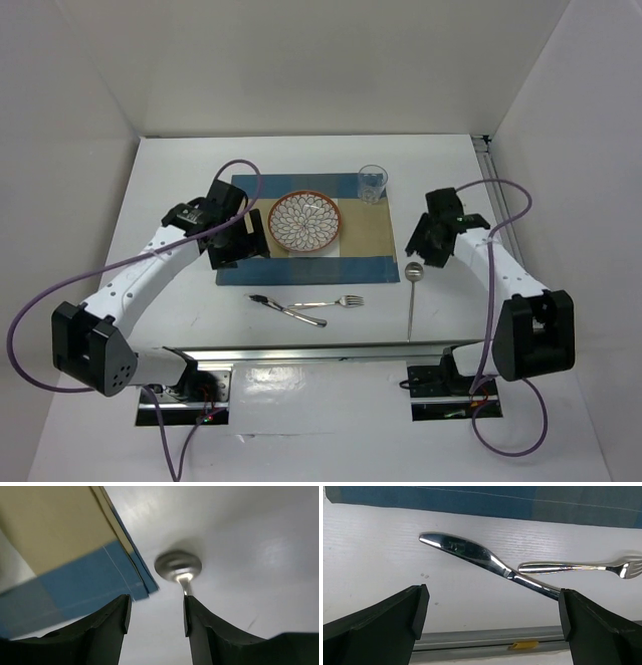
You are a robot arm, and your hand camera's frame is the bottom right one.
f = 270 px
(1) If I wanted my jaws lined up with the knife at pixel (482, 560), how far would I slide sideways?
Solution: left 1.7 cm
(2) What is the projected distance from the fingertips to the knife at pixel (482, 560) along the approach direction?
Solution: 10.7 cm
